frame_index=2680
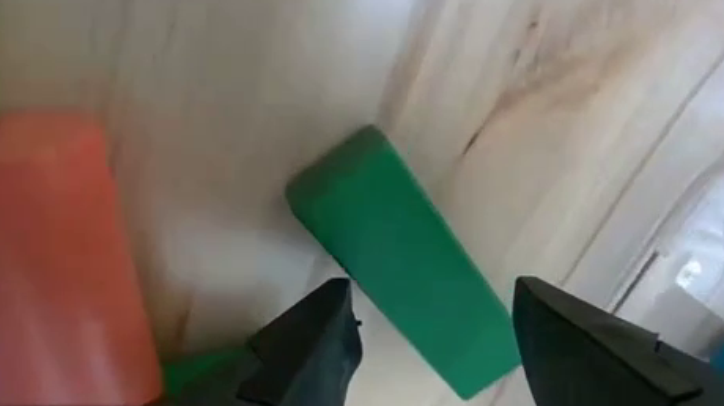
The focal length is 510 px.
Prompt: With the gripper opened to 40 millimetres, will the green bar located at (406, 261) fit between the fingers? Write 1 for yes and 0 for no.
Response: 1

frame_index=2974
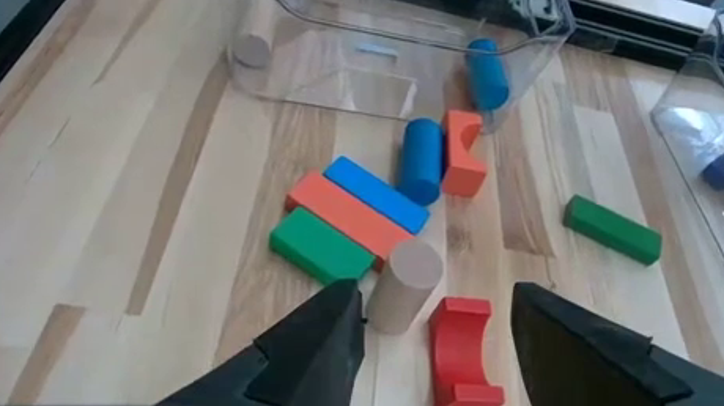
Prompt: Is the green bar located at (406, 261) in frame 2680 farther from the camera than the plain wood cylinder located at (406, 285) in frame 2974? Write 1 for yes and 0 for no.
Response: 0

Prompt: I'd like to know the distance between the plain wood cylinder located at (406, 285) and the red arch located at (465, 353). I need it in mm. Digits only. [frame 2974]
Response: 69

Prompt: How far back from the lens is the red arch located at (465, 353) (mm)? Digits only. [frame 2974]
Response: 300

